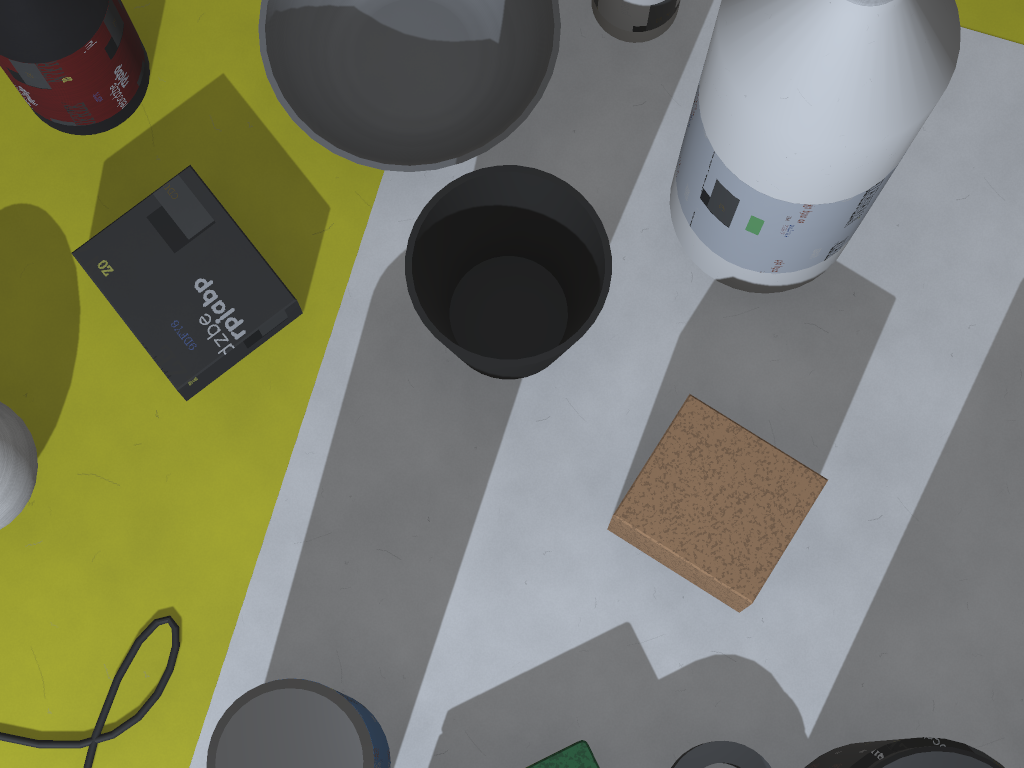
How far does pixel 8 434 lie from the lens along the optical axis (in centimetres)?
90.7

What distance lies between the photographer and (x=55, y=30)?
865 mm

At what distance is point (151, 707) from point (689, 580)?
250 millimetres

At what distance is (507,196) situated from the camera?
906 mm

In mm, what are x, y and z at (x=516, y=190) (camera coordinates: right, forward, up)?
(2, 900, 84)

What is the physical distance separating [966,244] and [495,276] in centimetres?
22.2

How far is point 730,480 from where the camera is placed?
902 millimetres

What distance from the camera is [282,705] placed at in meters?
0.817

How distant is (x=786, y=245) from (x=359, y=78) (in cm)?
23.2

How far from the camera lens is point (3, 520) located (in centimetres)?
91.4

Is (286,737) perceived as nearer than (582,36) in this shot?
Yes

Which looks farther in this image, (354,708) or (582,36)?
(582,36)

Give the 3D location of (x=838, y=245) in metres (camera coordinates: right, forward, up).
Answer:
(0.144, 0.918, 0.061)

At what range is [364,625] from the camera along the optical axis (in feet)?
3.097

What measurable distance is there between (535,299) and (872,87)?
0.913 ft

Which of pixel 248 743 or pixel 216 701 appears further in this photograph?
pixel 216 701

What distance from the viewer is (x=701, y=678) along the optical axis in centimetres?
94.0
